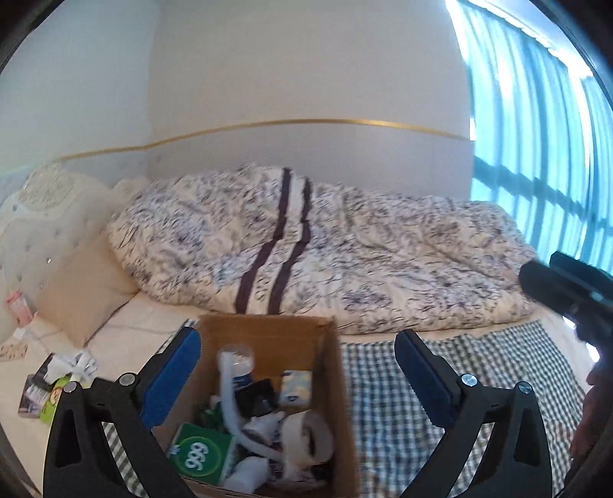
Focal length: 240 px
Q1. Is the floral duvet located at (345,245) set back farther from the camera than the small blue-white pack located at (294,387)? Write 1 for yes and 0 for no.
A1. 1

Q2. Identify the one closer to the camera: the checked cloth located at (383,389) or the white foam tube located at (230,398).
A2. white foam tube

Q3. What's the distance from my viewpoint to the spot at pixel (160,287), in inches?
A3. 25.1

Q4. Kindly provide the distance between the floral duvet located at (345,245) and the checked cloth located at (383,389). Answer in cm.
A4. 50.8

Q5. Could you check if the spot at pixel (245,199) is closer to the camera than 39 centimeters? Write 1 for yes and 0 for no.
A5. 0

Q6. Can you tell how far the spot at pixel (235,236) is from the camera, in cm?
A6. 77.5

